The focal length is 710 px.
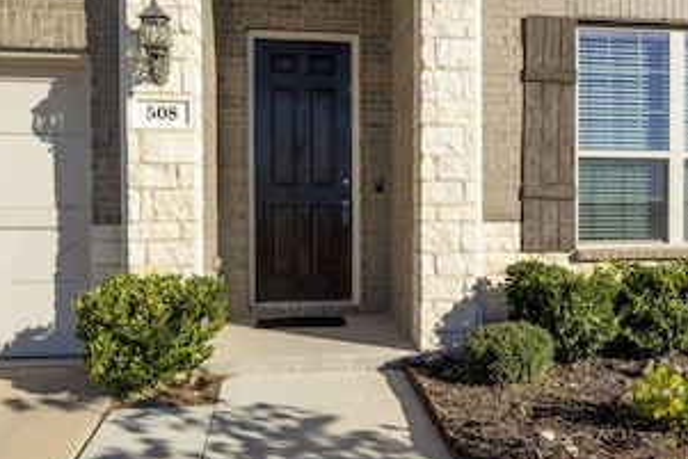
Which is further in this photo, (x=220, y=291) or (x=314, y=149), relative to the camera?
(x=314, y=149)

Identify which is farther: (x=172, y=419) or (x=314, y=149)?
(x=314, y=149)

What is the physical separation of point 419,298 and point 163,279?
1848mm

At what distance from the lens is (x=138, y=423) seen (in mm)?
4404

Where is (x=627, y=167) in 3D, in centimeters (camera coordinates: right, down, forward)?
(243, -53, 581)

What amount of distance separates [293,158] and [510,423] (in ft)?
11.6

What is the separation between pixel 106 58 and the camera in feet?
18.2

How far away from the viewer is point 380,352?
5380 millimetres

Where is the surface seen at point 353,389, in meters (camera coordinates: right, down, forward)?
(0.08, 1.09, 4.86)

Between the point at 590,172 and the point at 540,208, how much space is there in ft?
2.04

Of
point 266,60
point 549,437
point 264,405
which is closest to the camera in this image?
point 549,437

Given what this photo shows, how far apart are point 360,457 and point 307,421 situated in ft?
2.04

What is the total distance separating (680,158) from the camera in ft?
19.0

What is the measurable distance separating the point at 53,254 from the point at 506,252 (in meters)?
3.55

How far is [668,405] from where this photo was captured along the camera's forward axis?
3.75 m

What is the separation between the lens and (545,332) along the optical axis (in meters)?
4.89

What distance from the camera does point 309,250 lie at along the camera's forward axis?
22.3 ft

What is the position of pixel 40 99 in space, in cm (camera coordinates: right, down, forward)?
(-232, -101, 570)

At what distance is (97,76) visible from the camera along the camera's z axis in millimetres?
5562

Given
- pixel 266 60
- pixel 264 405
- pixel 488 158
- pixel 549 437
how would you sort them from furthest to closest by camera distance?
1. pixel 266 60
2. pixel 488 158
3. pixel 264 405
4. pixel 549 437

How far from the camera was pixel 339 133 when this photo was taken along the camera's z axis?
22.2 feet

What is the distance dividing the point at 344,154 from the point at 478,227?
1.86 m

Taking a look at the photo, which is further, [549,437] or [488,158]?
[488,158]
